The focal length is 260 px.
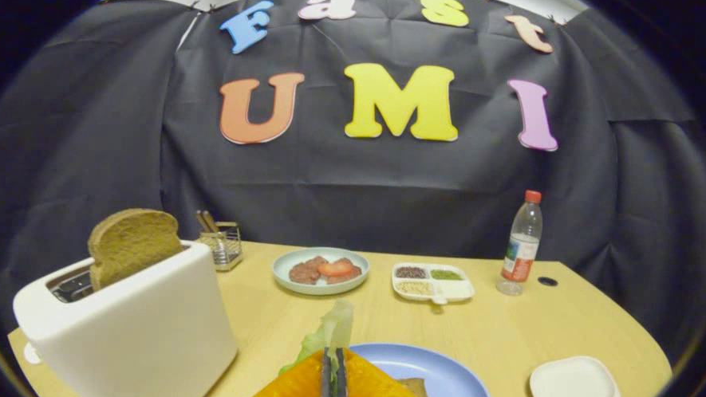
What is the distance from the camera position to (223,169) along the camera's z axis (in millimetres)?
796

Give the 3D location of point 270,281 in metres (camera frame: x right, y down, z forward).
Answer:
(-0.165, 0.184, 0.463)

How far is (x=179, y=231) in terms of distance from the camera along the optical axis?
0.808 meters

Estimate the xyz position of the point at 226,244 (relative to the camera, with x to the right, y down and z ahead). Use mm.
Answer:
(-273, 105, 501)

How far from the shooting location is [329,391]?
75 mm

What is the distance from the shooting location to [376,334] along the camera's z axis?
0.307 meters

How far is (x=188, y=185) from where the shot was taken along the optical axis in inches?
31.64

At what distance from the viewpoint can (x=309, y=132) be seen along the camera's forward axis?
2.586 ft

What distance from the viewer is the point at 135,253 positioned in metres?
0.137

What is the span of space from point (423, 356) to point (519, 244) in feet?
1.074

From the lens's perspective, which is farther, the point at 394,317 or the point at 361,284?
the point at 361,284

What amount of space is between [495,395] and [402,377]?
0.389ft

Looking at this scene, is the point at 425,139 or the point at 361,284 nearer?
the point at 361,284

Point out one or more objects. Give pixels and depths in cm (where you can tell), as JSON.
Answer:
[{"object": "leafy greens", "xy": [331, 330]}, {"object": "table", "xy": [505, 328], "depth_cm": 30.2}, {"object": "white toaster", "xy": [134, 348]}, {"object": "bread", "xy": [416, 389]}, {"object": "white tray", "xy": [573, 391]}, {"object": "blue plate", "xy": [449, 380], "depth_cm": 18.6}]

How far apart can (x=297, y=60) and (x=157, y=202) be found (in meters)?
0.779

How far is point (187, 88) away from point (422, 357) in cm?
116.4

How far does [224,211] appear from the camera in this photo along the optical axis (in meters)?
0.798

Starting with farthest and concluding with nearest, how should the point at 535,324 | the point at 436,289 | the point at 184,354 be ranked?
the point at 436,289 > the point at 535,324 > the point at 184,354
